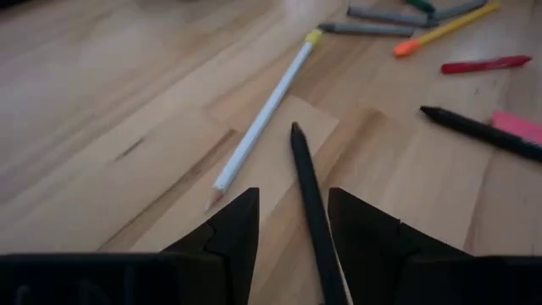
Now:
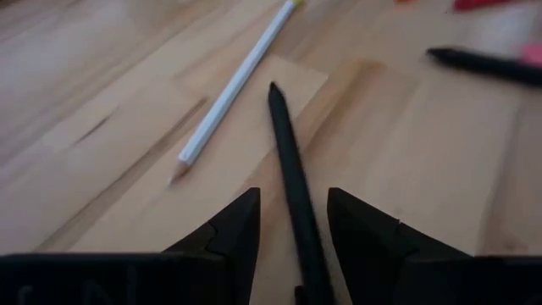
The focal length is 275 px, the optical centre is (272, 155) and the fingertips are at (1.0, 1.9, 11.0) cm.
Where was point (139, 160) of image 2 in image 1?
[176, 184]
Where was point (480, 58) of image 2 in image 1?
[462, 118]
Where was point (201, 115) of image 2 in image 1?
[231, 146]
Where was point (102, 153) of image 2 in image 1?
[140, 174]
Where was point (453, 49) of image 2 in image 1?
[441, 108]
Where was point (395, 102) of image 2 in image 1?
[395, 151]
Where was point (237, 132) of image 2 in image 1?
[264, 166]
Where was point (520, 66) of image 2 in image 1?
[492, 130]
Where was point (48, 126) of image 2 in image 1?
[86, 141]
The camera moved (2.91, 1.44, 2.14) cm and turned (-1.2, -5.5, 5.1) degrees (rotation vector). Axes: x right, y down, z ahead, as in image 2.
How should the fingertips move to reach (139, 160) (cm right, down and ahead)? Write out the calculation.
Same point in image 1: (176, 184)
Lens distortion: small
With the camera's turn undone = (176, 184) rotated by (1.2, 5.5, -5.1) degrees = (207, 184)
Disparity in x = 207 - 139 = 68 px
Pixels from centre = 207 - 272 = -65 px
Depth = (focal length * move right - pixels from centre * move ahead) / disparity = (275 * 2.91 - (-65) * 2.14) / 68 = (800.25 - (-139.1)) / 68 = 939.35 / 68 = 13.8 cm
Right of the camera = (x - centre x) * depth / focal length = (139 - 272) * 13.8 / 275 = -6.7 cm
Down from the camera = (y - centre y) * depth / focal length = (160 - 155) * 13.8 / 275 = 0.3 cm
Offset = (right, down, depth) - fingertips = (-6.7, 0.3, 13.8) - (1.0, 1.9, 11.0) = (-7.7, -1.6, 2.8) cm
Would closing now pinch that exact spot? no
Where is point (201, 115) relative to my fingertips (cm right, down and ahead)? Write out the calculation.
Same point in image 1: (231, 146)
Lens distortion: small
With the camera's turn undone = (231, 146) rotated by (1.2, 5.5, -5.1) degrees = (257, 143)
Disparity in x = 257 - 201 = 56 px
Pixels from centre = 257 - 272 = -15 px
Depth = (focal length * move right - pixels from centre * move ahead) / disparity = (275 * 2.91 - (-15) * 2.14) / 56 = (800.25 - (-32.1)) / 56 = 832.35 / 56 = 14.9 cm
Right of the camera = (x - centre x) * depth / focal length = (201 - 272) * 14.9 / 275 = -3.8 cm
Down from the camera = (y - centre y) * depth / focal length = (115 - 155) * 14.9 / 275 = -2.2 cm
Offset = (right, down, depth) - fingertips = (-3.8, -2.2, 14.9) - (1.0, 1.9, 11.0) = (-4.8, -4.1, 3.9) cm
Would closing now pinch that exact spot? no
